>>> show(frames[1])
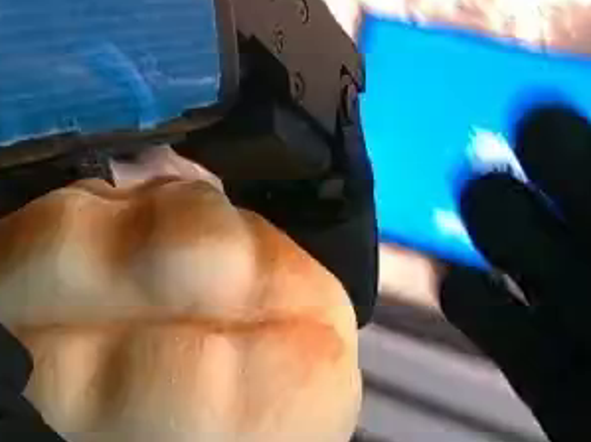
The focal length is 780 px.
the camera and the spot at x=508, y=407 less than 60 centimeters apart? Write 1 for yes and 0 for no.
0

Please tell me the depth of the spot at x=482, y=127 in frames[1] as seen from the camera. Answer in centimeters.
124 centimeters

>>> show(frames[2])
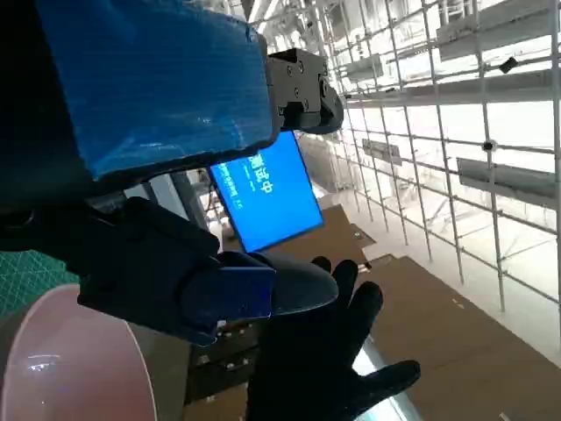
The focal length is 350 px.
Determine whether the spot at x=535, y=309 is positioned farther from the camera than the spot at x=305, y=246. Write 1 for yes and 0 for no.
0

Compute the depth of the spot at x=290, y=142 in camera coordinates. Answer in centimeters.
132 centimeters

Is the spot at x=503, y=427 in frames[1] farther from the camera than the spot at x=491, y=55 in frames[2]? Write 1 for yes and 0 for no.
0

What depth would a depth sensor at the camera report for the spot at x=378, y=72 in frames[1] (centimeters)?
125 centimeters

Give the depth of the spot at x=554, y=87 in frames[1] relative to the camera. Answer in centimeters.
123 centimeters

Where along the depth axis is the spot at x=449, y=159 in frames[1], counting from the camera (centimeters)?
125 centimeters

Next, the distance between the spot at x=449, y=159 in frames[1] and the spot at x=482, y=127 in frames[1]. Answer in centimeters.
7 centimeters

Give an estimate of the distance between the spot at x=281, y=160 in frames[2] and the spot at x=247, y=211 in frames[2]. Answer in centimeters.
24 centimeters

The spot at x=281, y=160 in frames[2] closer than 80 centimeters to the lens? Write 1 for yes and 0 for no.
0

